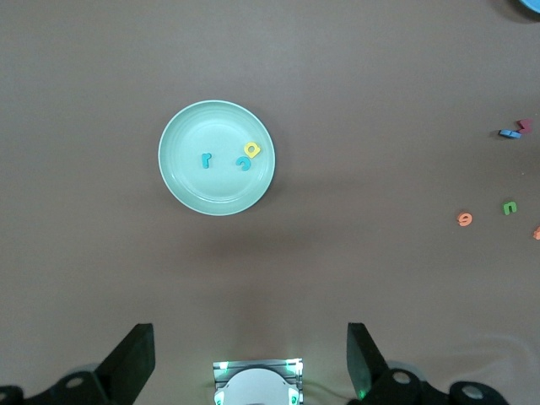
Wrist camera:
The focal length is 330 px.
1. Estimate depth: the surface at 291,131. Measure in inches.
Roughly 22.6 inches.
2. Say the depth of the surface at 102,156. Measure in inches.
Roughly 22.6 inches.
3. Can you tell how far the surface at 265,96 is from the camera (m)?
Roughly 0.555 meters.
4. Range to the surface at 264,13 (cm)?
Roughly 51.7 centimeters.
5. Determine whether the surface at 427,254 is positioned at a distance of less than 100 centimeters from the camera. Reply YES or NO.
YES.
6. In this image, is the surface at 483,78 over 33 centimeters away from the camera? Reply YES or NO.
YES.
